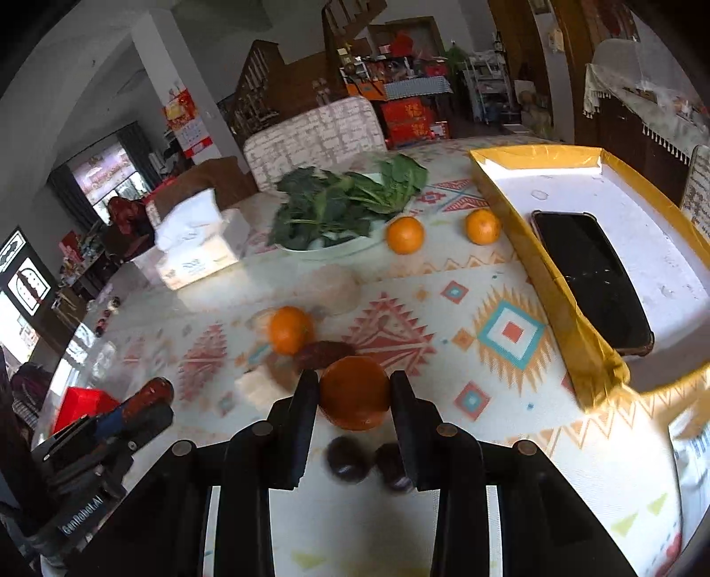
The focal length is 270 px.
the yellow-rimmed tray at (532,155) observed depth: 0.253 metres
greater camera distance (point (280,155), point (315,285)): Point (280,155)
